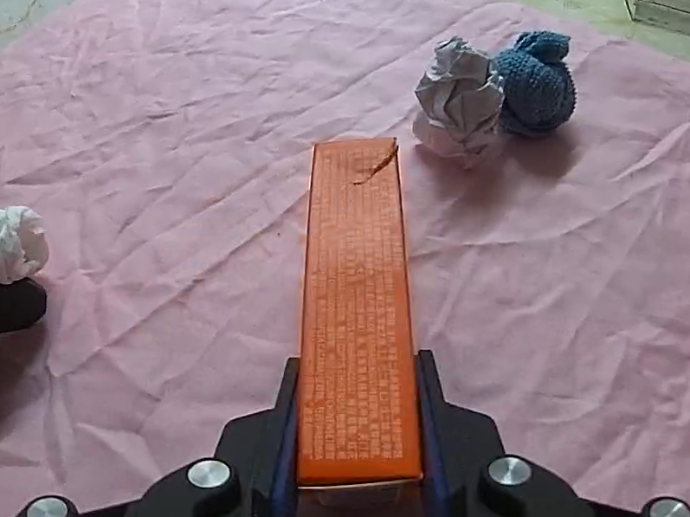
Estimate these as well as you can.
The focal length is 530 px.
Prompt: is the box seen at (355, 396) too wide for a gripper opening of 5 cm? (yes/no)
Response: No

Prompt: Pretend the robot grabs the box seen at (355, 396) and brings it to the blue knitted ball seen at (538, 87). Does the gripper carry it left or right in the frame?
Response: Right

Prompt: As seen in the frame, should the blue knitted ball seen at (538, 87) be carried up or down to reach the box seen at (355, 396)?
Response: Down

Prompt: What is the depth of the blue knitted ball seen at (538, 87) relative to the box seen at (355, 396), as seen from the camera: closer or farther?
Response: Farther

